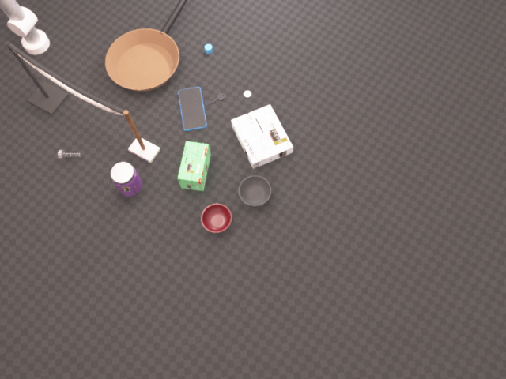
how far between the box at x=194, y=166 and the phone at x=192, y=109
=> 0.8 feet
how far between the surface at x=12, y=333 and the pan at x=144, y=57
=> 3.1 feet
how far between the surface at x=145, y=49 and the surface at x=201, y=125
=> 1.2 feet
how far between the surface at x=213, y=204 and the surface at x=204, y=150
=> 0.5 feet
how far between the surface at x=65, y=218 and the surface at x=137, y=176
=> 0.8 feet
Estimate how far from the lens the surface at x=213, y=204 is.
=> 4.7 feet
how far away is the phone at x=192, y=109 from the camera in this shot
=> 5.2 feet
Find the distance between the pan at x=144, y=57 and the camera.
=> 5.5 feet
